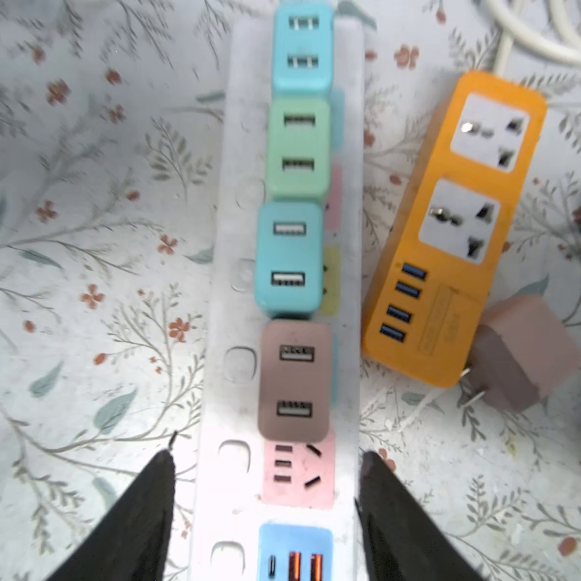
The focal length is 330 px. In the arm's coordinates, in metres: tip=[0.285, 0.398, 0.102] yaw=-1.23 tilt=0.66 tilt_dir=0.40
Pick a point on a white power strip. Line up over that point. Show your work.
White power strip: at (234, 402)
Going straight down, the gripper lands at: (274, 451)
Error right in the picture ~ -0.022 m
Error up in the picture ~ 0.010 m
Picture right, in the arm's axes = (cos(yaw), sin(yaw)) = (cos(-1.23), sin(-1.23)) = (0.334, -0.942)
Picture up, in the arm's axes = (-sin(yaw), cos(yaw)) = (0.942, 0.334)
Move = error right * picture right + error up * picture up = -0.022 * (0.334, -0.942) + 0.010 * (0.942, 0.334) = (0.002, 0.024) m
Goal = tip + move = (0.285, 0.398) + (0.002, 0.024) = (0.287, 0.422) m
Distance to move = sqrt(0.002**2 + 0.024**2) = 0.024 m
Lined up to begin with (within 0.02 m)? 0.024 >= 0.02, so no
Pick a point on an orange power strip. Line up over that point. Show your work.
Orange power strip: at (453, 227)
Going straight down, the gripper lands at: (274, 451)
Error right in the picture ~ 0.090 m
Error up in the picture ~ 0.092 m
Picture right, in the arm's axes = (cos(yaw), sin(yaw)) = (cos(-1.23), sin(-1.23)) = (0.334, -0.942)
Picture up, in the arm's axes = (-sin(yaw), cos(yaw)) = (0.942, 0.334)
Move = error right * picture right + error up * picture up = 0.090 * (0.334, -0.942) + 0.092 * (0.942, 0.334) = (0.117, -0.054) m
Goal = tip + move = (0.285, 0.398) + (0.117, -0.054) = (0.402, 0.344) m
Distance to move = sqrt(0.117**2 + (-0.054)**2) = 0.129 m
Lined up to begin with (within 0.02 m)? 0.129 >= 0.02, so no
